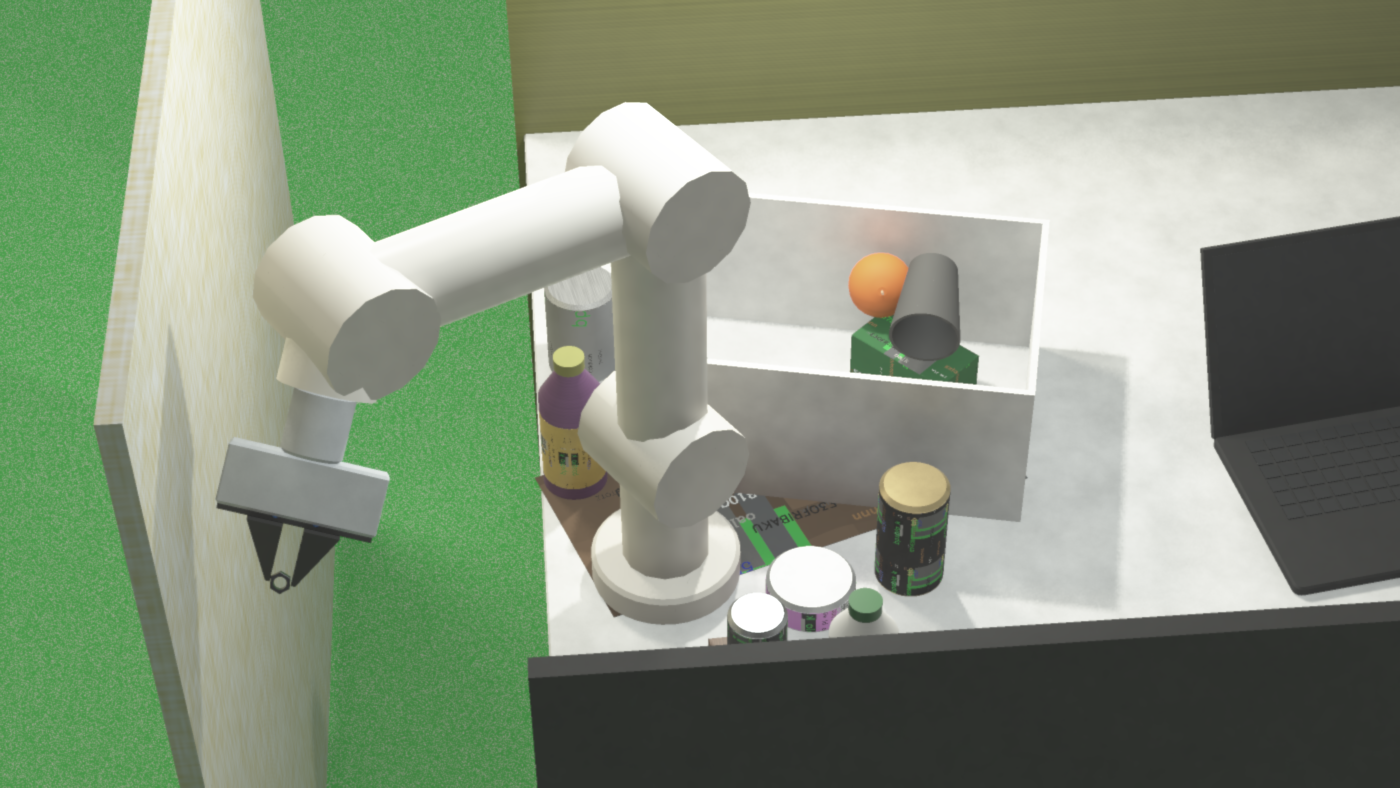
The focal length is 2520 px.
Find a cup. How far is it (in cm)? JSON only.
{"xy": [928, 310], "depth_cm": 245.2}
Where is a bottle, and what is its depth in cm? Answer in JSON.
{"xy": [563, 426], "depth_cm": 242.4}
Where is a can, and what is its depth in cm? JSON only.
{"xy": [811, 586], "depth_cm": 235.9}
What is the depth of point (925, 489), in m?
2.328
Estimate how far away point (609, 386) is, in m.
2.288
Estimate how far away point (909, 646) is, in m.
1.872
